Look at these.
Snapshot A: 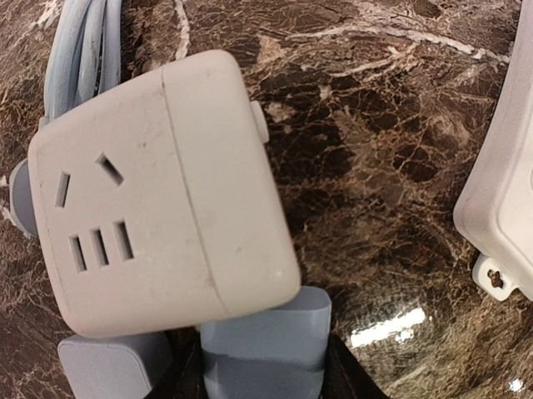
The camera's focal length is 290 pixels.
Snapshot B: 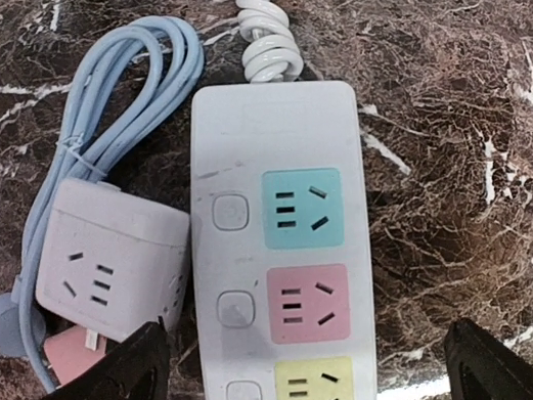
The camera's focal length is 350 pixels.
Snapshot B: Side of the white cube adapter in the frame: left.
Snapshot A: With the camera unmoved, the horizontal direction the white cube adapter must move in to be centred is right.
